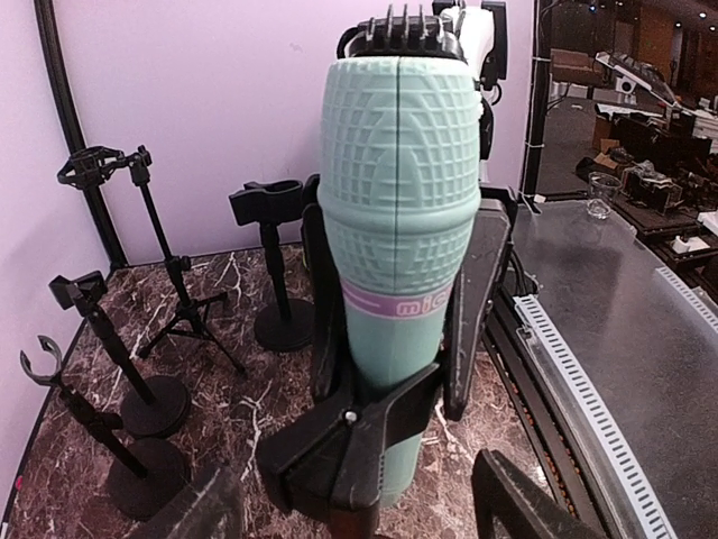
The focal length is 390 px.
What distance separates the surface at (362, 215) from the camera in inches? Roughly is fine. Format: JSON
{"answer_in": 4}
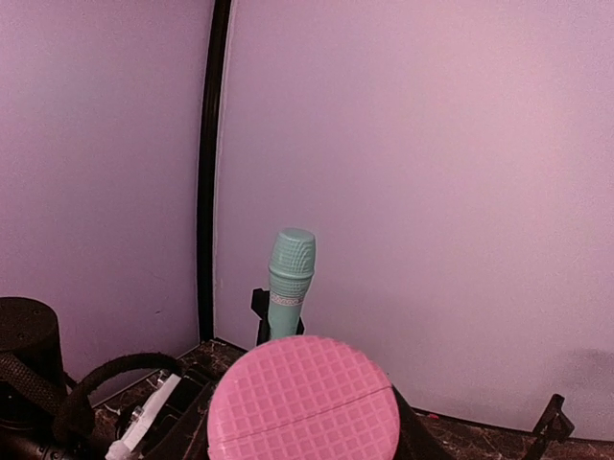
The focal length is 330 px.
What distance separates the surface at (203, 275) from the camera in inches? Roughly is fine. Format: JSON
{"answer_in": 32}
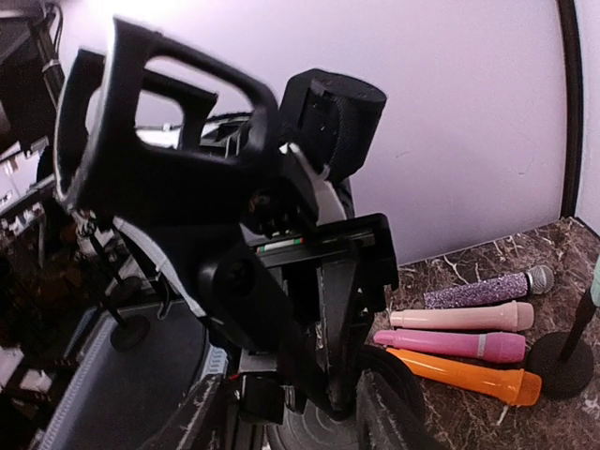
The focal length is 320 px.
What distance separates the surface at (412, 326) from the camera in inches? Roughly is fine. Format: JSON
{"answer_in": 18}
